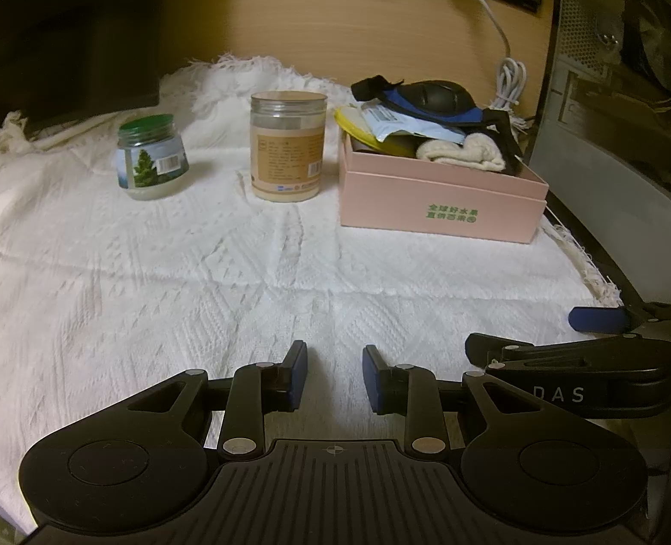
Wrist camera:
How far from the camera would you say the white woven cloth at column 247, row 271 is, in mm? Around 229mm.
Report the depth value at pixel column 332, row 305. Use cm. Approximately 20.8cm.
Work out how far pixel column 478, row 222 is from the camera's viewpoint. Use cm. The depth is 27.2cm.
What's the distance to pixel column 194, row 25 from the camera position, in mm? Roughly 369mm from the viewpoint.
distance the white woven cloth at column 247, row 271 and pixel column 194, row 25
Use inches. Just about 17.8in.
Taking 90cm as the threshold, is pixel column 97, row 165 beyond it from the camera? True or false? false
